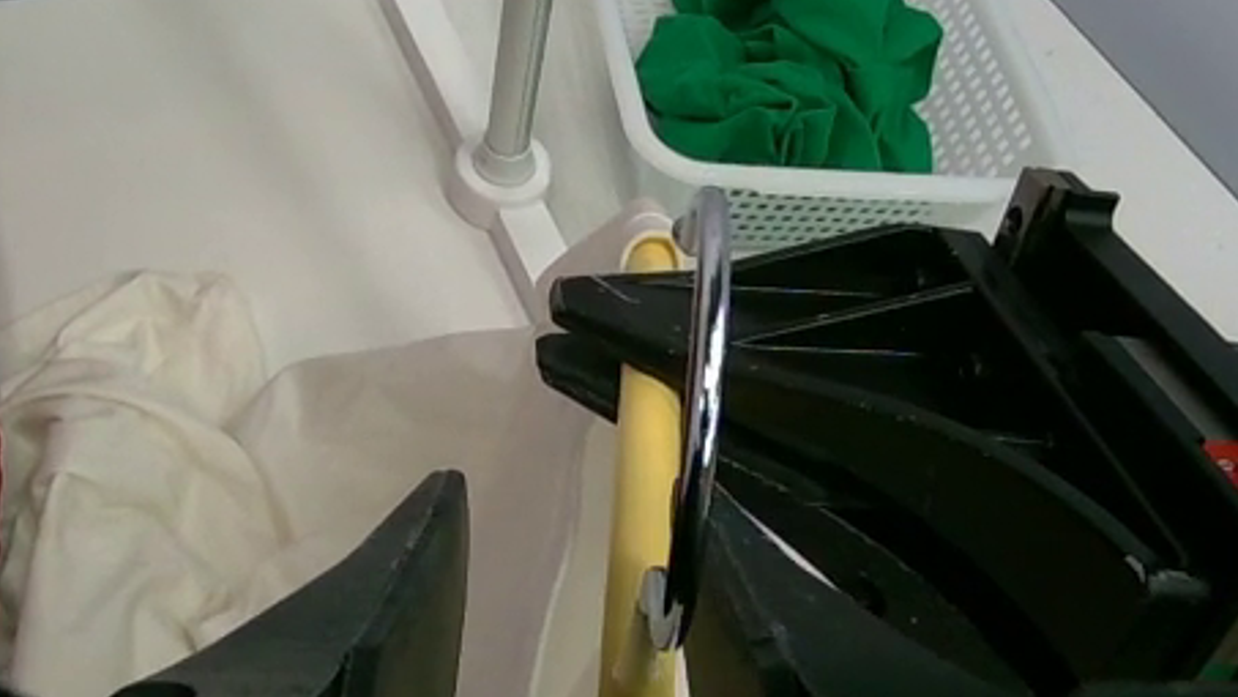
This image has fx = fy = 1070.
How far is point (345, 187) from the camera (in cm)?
60.1
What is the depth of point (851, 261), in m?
0.215
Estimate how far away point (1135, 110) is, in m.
0.812
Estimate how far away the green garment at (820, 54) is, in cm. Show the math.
Physical span ~ 17.1 cm
Edges: (646, 47), (933, 60)
Span in the image = sqrt((933 - 646)**2 + (60 - 47)**2) = 287 px
Depth = focal length * physical span / span in the image = 1070 * 17.1 / 287 = 63.8 cm
